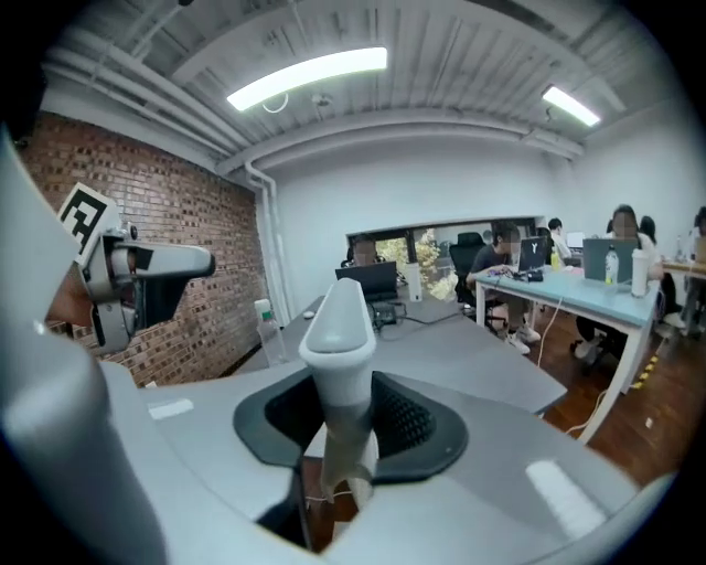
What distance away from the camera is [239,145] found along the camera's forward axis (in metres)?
1.36

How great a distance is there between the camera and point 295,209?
7.219 feet

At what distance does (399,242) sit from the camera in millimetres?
2386

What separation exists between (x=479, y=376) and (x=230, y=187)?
2747mm

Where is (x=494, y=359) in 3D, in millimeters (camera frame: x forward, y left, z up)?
(300, -322, -192)

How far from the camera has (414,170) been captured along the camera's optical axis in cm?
204.0

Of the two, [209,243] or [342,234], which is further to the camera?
[342,234]

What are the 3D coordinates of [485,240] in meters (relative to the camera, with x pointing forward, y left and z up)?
(2.281, -2.091, 0.603)

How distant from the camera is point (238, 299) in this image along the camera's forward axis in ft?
5.71

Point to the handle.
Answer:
(339, 332)

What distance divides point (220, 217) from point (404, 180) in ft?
7.86

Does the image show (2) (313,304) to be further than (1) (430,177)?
No

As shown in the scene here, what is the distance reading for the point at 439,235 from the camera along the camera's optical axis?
2.30m

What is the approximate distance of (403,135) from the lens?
1.53m

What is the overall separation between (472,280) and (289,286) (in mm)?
2169

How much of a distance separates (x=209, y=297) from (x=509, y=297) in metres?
2.81

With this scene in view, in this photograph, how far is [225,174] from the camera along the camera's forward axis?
1.55 meters
